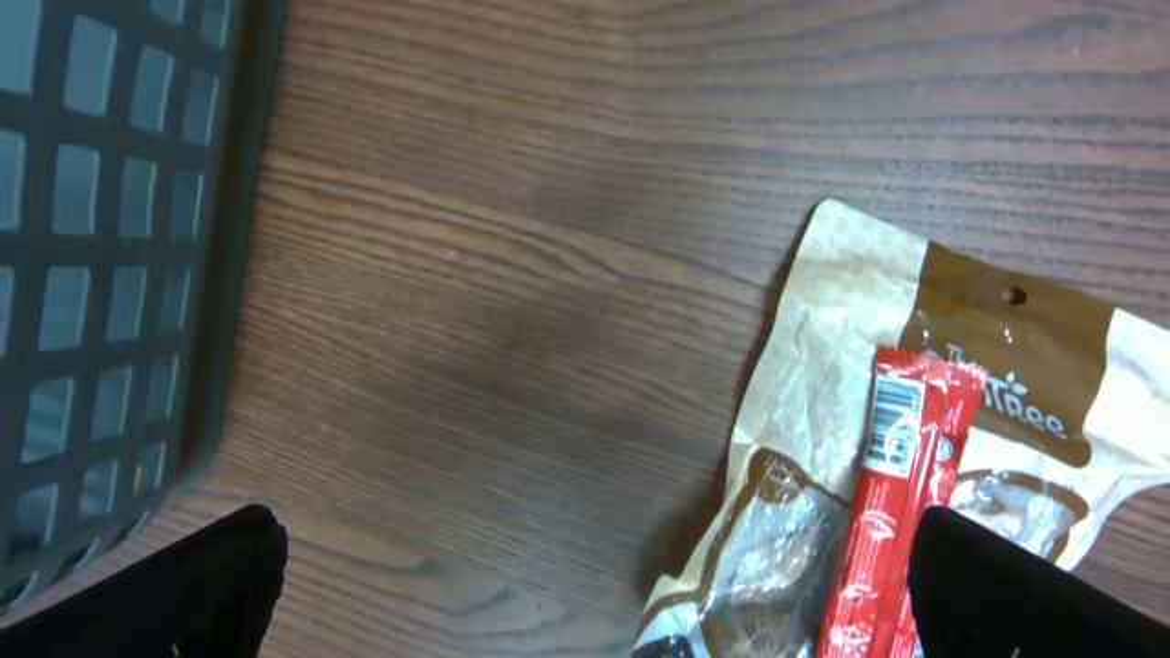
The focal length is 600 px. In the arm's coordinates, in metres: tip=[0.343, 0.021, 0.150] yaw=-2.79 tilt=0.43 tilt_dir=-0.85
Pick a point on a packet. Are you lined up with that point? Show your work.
Packet: at (1066, 454)
Going straight down, the gripper lands at: (646, 391)
Gap right in the image ≈ 0.147 m
Gap up in the image ≈ -0.014 m
Image right, in the arm's axes = (cos(yaw), sin(yaw)) = (cos(-2.79), sin(-2.79)) = (-0.939, -0.344)
Image up, in the arm's axes = (-sin(yaw), cos(yaw)) = (0.344, -0.939)
Move = gap right × image right + gap up × image up = 0.147 × (-0.939, -0.344) + (-0.014) × (0.344, -0.939) = (-0.143, -0.037) m
New position = tip + move = (0.343, 0.021) + (-0.143, -0.037) = (0.200, -0.016) m
Length of the move = √((-0.143)² + (-0.037)²) = 0.148 m
Lined up (within 0.02 m)? 0.148 ≥ 0.02, so no
